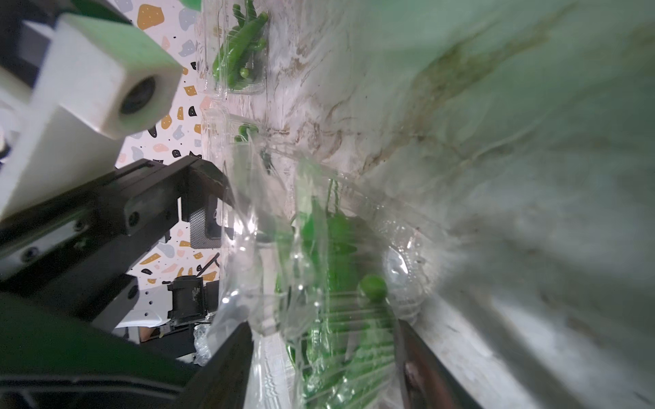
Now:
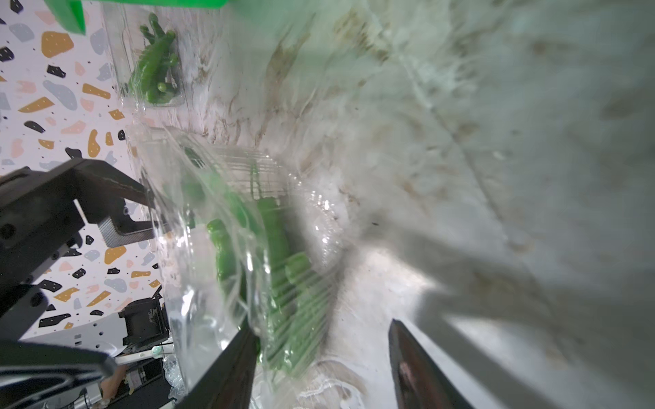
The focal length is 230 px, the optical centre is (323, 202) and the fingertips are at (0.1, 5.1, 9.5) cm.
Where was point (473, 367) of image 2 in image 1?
out of view
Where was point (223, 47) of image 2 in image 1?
[338, 39]
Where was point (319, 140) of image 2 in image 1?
[513, 207]
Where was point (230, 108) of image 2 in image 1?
[330, 114]
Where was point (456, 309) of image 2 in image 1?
out of view
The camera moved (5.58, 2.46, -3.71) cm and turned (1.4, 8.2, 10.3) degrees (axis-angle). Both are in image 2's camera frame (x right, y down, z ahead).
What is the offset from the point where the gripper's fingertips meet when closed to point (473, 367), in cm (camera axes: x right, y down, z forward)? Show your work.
Same point in image 1: out of view, so can't triangulate
Estimated depth ≈ 8.2 cm
Right of the camera ≈ 5.4 cm
Down from the camera ≈ 5.5 cm
From the fingertips = (right, down, depth) - fingertips = (5.4, 5.5, 8.2) - (0.1, 5.1, 9.5) = (5.3, 0.4, -1.3) cm
Is that point where the fingertips would close? no
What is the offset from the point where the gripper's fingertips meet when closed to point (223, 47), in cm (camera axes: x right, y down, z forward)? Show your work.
Same point in image 1: (338, 39)
Lens distortion: small
Corrected for the turn = (338, 39) rotated by (-1.4, -8.2, -10.3) degrees = (276, 49)
Disparity in x = 276 - 223 = 53 px
Pixels from centre = 276 - 323 = -47 px
Depth = (focal length · move right - pixels from centre · move ahead) / disparity = (230 · 5.58 - (-47) · (-3.71)) / 53 = (1283.4 - 174.37) / 53 = 1109.03 / 53 = 20.9 cm
Right of the camera ≈ -9.1 cm
Down from the camera ≈ -13.2 cm
From the fingertips = (right, down, depth) - fingertips = (-9.1, -13.2, 20.9) - (0.1, 5.1, 9.5) = (-9.2, -18.3, 11.4) cm
Is that point where the fingertips would close? no
